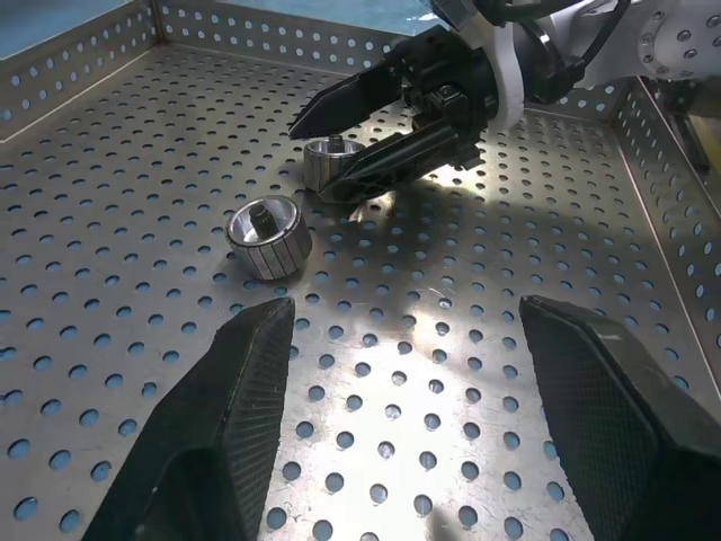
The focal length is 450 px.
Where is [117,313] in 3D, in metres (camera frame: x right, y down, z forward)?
(-0.104, 0.017, 0.187)

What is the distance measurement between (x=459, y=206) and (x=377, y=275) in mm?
77

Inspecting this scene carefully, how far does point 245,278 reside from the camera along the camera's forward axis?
0.673 feet

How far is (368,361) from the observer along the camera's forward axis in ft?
0.587

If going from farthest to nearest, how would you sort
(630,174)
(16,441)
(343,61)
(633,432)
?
(343,61)
(630,174)
(16,441)
(633,432)

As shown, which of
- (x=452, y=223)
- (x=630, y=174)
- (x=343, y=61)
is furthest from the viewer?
(x=343, y=61)

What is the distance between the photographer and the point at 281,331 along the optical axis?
92 millimetres

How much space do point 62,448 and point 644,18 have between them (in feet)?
1.046

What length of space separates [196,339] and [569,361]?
5.72 inches

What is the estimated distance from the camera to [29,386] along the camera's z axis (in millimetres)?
160

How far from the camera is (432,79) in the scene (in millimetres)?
220

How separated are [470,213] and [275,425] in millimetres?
195

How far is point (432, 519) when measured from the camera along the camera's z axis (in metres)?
0.139

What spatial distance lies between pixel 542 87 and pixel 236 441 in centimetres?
23.8

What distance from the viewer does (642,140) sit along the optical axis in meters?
0.297

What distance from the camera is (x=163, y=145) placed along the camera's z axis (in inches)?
10.73

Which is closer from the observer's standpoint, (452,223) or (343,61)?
(452,223)

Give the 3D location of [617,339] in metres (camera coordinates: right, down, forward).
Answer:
(0.043, 0.011, 0.073)

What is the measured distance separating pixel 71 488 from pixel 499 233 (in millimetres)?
216

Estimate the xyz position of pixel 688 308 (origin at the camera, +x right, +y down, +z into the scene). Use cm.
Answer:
(16.1, 1.6, 21.3)

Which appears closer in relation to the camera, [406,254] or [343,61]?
[406,254]

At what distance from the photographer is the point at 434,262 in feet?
0.728
